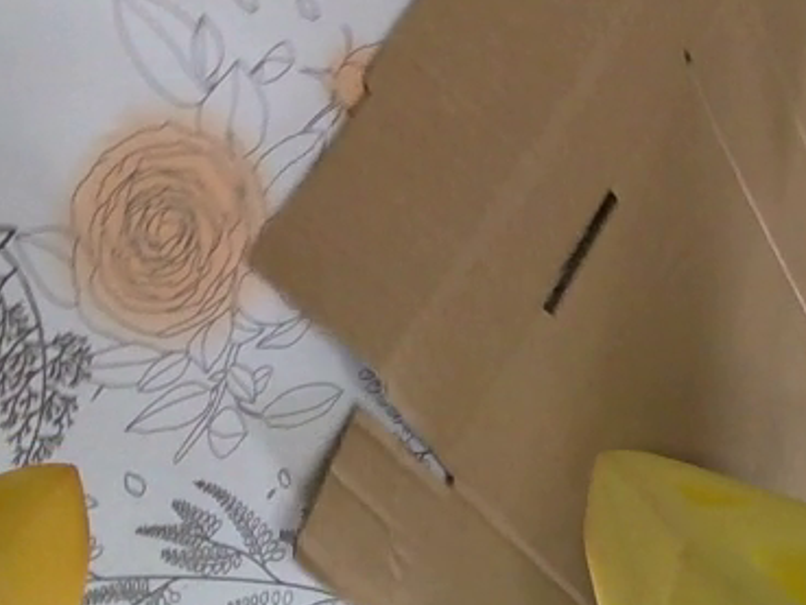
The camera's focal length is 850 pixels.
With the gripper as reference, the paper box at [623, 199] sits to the right.
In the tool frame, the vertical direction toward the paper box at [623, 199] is down.
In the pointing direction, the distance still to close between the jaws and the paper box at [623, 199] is 14 centimetres.
